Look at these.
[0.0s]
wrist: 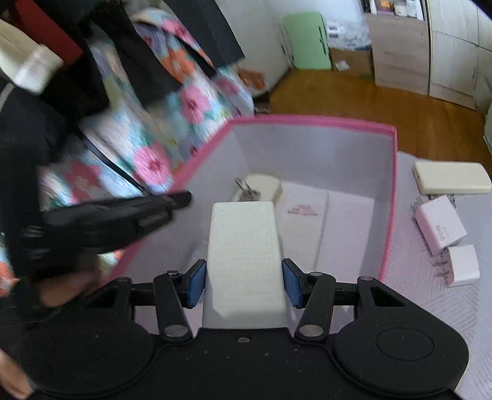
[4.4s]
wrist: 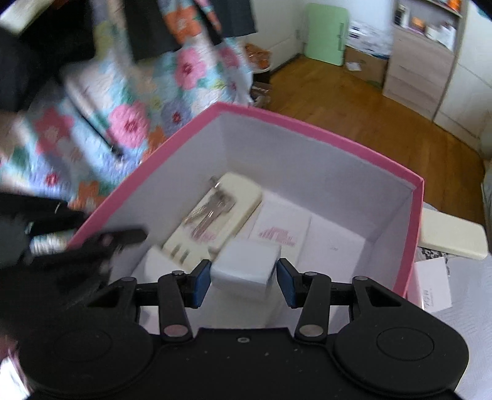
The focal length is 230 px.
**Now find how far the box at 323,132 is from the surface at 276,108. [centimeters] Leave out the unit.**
138.0

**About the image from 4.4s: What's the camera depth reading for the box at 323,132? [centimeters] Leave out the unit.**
17.1

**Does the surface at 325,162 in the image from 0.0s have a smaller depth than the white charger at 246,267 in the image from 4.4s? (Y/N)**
N.

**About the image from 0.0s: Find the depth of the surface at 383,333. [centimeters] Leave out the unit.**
5.0

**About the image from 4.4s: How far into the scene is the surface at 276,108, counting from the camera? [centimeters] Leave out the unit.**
138.7

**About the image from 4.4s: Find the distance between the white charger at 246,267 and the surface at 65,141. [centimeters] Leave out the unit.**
73.2

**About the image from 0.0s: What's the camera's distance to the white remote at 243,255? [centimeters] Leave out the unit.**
13.3

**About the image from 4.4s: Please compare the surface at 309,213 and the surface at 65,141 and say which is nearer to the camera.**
surface at 309,213

